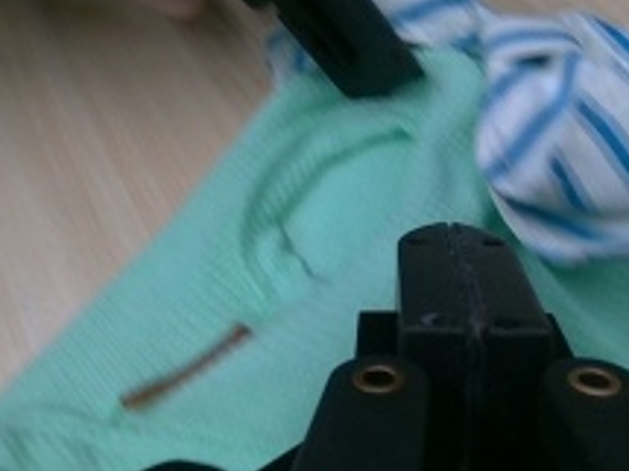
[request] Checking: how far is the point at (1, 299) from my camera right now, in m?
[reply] 0.189 metres
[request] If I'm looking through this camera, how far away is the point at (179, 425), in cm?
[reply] 15.8 centimetres
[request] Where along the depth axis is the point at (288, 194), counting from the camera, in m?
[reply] 0.181 metres
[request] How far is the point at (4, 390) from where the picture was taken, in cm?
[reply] 17.5 centimetres
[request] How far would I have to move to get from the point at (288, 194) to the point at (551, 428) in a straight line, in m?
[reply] 0.125 metres
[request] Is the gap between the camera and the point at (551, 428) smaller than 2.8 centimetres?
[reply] No
